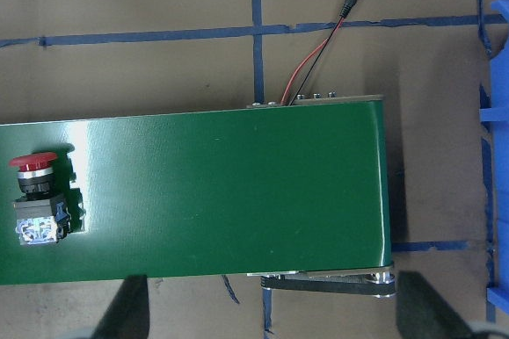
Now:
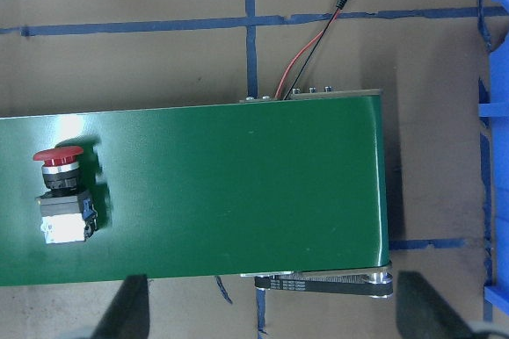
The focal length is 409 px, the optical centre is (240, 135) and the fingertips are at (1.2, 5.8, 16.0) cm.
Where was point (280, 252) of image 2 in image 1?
[283, 252]
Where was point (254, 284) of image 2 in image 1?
[260, 283]
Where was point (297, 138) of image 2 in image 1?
[301, 142]
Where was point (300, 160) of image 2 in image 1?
[304, 163]
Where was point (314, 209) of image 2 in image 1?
[317, 211]
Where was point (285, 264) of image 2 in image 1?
[287, 264]
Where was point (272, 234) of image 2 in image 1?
[276, 235]
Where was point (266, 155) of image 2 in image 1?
[271, 158]
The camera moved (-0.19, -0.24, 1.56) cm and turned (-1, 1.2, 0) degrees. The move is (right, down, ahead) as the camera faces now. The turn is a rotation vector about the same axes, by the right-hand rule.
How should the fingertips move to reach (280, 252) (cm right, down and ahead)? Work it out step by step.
In image 1: (283, 252)
Lens distortion: small
With the camera's turn undone = (283, 252) rotated by (1, -1.2, 0) degrees = (274, 244)
Disparity in y = 244 - 252 = -8 px, too small to triangulate
Estimated depth ≈ 35.9 cm
Right of the camera = (x - centre x) * depth / focal length = (280 - 240) * 35.9 / 409 = 3.5 cm
Down from the camera = (y - centre y) * depth / focal length = (252 - 135) * 35.9 / 409 = 10.3 cm
From the fingertips = (right, down, depth) - fingertips = (3.5, 10.3, 35.9) - (1.2, 5.8, 16.0) = (2.3, 4.5, 19.9) cm
Between the fingers? no
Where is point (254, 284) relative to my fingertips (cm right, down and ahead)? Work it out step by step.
In image 1: (260, 283)
Lens distortion: small
With the camera's turn undone = (260, 283) rotated by (1, -1.2, 0) degrees = (251, 275)
Disparity in y = 275 - 284 = -9 px, too small to triangulate
Estimated depth ≈ 39.1 cm
Right of the camera = (x - centre x) * depth / focal length = (254 - 240) * 39.1 / 409 = 1.3 cm
Down from the camera = (y - centre y) * depth / focal length = (284 - 135) * 39.1 / 409 = 14.2 cm
From the fingertips = (right, down, depth) - fingertips = (1.3, 14.2, 39.1) - (1.2, 5.8, 16.0) = (0.1, 8.4, 23.1) cm
Between the fingers? no
